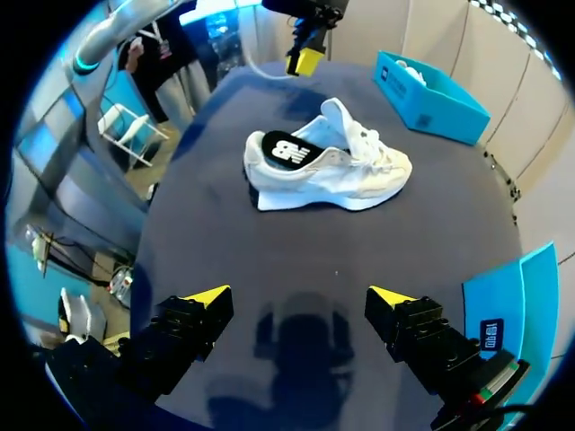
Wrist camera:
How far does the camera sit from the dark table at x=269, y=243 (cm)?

29.1cm from the camera.

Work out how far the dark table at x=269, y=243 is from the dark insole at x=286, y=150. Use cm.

Best guess: 14.3cm.

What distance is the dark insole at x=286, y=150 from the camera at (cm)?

24.9cm.

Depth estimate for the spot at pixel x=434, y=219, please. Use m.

About 0.298m.

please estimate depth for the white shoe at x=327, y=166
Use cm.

About 23.6cm.

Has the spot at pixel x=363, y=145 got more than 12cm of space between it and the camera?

Yes

